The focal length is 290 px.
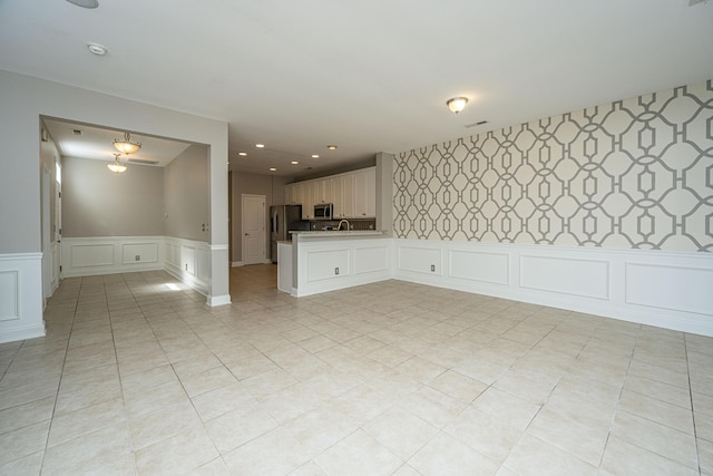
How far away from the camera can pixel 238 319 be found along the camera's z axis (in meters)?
3.76

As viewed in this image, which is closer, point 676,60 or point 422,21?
point 422,21

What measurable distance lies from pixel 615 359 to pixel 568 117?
320cm

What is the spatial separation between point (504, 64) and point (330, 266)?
387cm

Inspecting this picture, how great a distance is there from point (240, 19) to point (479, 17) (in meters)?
1.83

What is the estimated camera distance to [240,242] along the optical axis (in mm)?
8836

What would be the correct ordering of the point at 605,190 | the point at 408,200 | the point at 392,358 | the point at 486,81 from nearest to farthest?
1. the point at 392,358
2. the point at 486,81
3. the point at 605,190
4. the point at 408,200

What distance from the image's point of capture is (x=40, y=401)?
199 centimetres

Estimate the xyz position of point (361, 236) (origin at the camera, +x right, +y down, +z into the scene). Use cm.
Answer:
(10, -2, 603)

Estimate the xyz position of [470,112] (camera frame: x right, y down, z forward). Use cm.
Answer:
(159, -175, 410)

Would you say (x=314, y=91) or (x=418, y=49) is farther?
(x=314, y=91)

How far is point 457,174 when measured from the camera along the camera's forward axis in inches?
213

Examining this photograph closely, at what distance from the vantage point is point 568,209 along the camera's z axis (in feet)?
13.6

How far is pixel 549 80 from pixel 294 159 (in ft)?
17.5

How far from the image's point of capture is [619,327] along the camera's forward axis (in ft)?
11.4

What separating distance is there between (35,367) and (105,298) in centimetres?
270

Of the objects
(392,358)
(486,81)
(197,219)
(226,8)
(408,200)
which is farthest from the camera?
(408,200)

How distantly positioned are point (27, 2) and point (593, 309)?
20.9ft

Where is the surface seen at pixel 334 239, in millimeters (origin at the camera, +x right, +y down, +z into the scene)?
(-412, 21, 5586)

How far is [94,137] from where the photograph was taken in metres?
5.14

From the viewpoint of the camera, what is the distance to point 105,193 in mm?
6961

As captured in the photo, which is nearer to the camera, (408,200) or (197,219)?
(197,219)

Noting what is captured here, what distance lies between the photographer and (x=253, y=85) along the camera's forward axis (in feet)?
10.8
